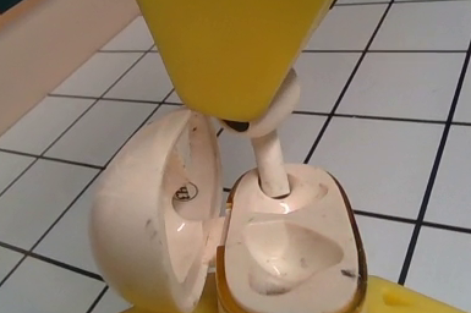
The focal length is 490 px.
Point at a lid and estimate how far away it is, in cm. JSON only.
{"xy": [155, 224], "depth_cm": 5.9}
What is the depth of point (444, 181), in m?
0.336
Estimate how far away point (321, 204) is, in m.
0.085
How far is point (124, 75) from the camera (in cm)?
60.4
